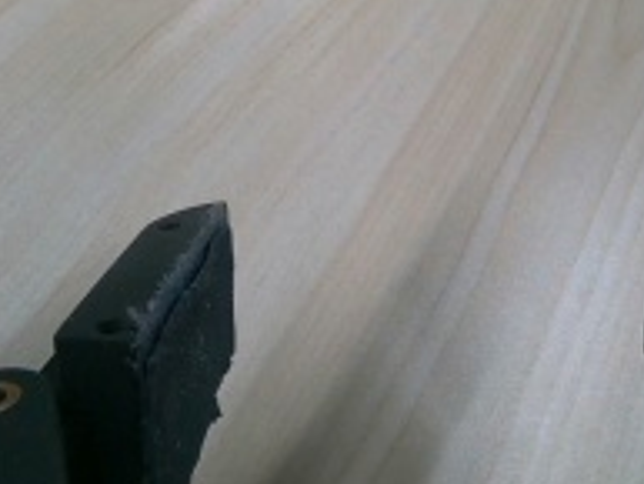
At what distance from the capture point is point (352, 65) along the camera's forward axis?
6.48 inches

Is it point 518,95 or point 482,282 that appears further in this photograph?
point 518,95

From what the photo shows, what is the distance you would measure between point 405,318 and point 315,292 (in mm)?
19

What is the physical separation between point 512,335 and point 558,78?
70 millimetres

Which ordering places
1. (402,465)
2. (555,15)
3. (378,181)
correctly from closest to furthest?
1. (402,465)
2. (378,181)
3. (555,15)

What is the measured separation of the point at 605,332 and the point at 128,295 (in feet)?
0.362

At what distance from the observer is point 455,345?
0.144 metres

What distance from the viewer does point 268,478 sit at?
0.422 ft

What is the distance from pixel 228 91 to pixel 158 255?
77 mm

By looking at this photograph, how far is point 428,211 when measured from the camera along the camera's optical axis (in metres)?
0.154

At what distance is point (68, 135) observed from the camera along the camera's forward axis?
0.145 meters

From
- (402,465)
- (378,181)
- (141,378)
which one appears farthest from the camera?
(378,181)

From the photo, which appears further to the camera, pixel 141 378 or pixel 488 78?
pixel 488 78

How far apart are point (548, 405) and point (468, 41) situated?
88 millimetres

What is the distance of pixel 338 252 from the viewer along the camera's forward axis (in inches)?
5.78

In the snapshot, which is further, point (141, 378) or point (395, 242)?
point (395, 242)

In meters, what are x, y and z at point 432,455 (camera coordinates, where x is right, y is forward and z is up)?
(0.021, 0.135, -0.040)

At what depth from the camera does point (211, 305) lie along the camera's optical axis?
0.093m

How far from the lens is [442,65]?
17.0 cm

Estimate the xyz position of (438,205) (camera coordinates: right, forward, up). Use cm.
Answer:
(2.6, 15.6, 0.8)

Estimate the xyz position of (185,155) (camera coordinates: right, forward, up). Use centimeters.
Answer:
(-2.7, 14.8, 1.8)

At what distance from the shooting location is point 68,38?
0.153 meters

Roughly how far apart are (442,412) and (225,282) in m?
0.060
